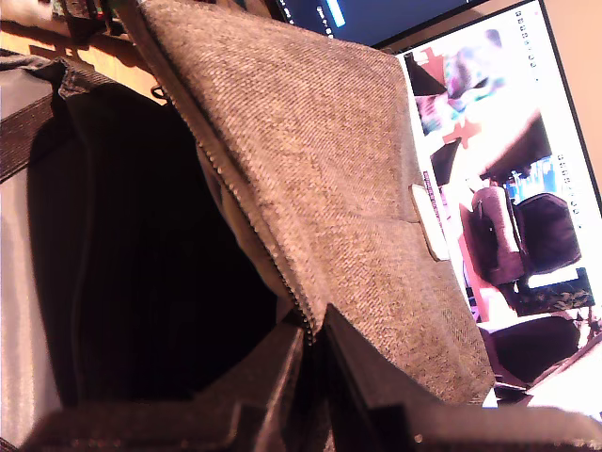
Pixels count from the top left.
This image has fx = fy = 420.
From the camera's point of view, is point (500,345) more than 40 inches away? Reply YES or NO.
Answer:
NO
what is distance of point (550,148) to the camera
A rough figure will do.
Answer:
Roughly 0.51 metres.
